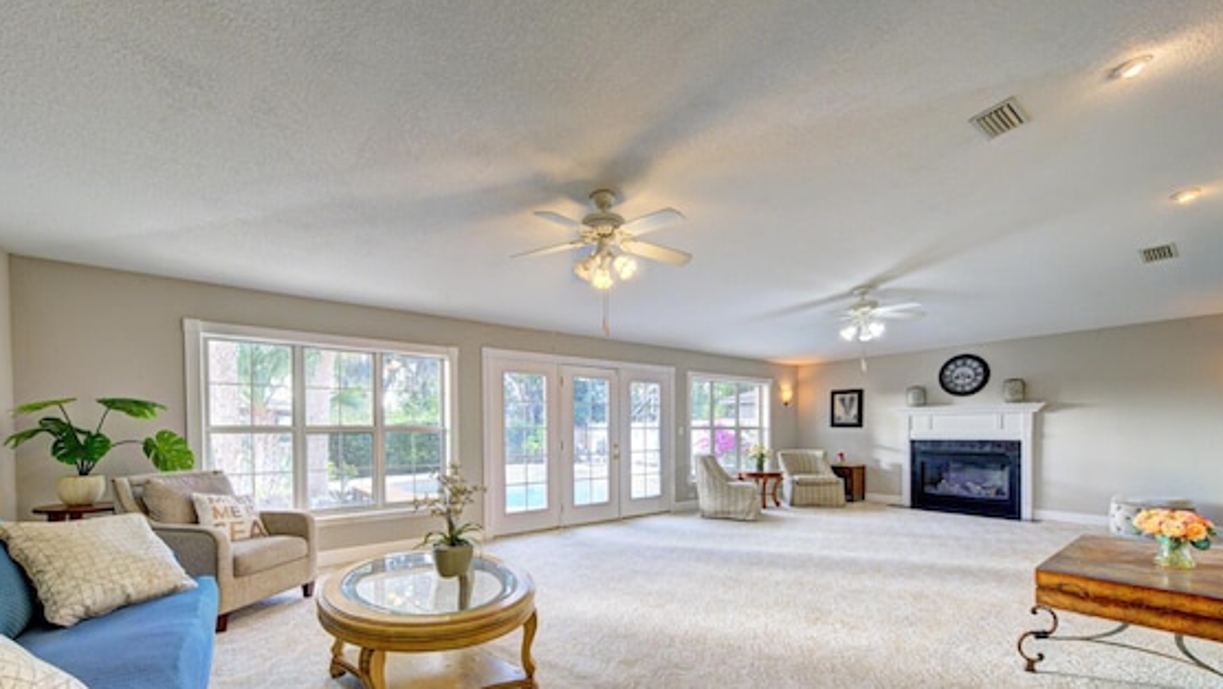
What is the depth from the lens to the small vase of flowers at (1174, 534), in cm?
241.8
